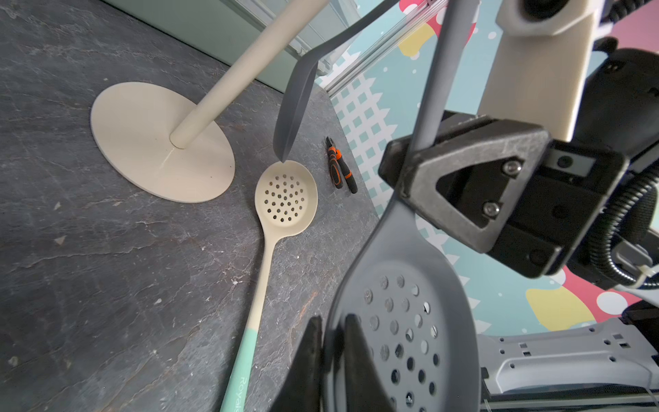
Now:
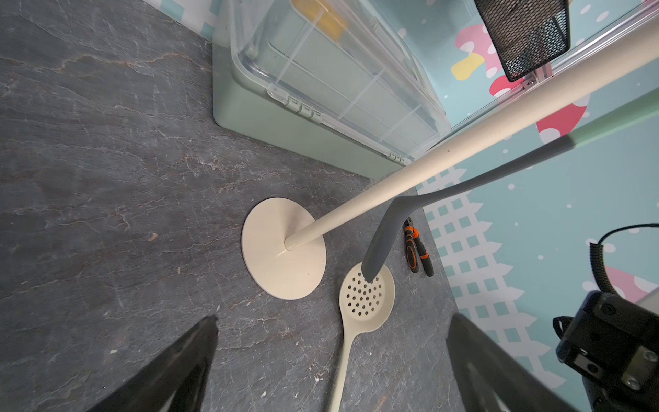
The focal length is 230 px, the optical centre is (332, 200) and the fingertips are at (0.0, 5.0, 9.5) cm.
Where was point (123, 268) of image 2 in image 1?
out of view
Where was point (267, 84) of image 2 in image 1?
out of view
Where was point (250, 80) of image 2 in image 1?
out of view
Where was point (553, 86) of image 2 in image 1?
out of view
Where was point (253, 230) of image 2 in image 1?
[110, 117]
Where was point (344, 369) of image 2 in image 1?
[266, 272]
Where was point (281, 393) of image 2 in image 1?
[186, 298]
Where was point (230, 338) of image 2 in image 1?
[88, 243]
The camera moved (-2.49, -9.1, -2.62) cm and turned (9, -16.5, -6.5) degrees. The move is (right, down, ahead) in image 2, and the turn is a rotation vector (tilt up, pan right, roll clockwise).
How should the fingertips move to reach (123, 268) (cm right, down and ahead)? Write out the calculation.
Same point in image 1: out of view, so can't triangulate
Depth by eye ≈ 20.3 cm
Right of the camera ≈ -18.5 cm
Down from the camera ≈ 5.6 cm
Offset = (right, down, depth) - fingertips = (-18.5, 5.6, 20.3) - (0.0, 5.0, 9.5) = (-18.5, 0.6, 10.8) cm
Is that point where the fingertips would close? no
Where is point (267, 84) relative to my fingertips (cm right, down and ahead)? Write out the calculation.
Same point in image 1: out of view, so can't triangulate
Depth by eye ≈ 26.8 cm
Right of the camera ≈ -7.6 cm
Down from the camera ≈ -12.6 cm
Offset = (right, down, depth) - fingertips = (-7.6, -12.6, 26.8) - (0.0, 5.0, 9.5) = (-7.6, -17.6, 17.3) cm
Is that point where the fingertips would close? no
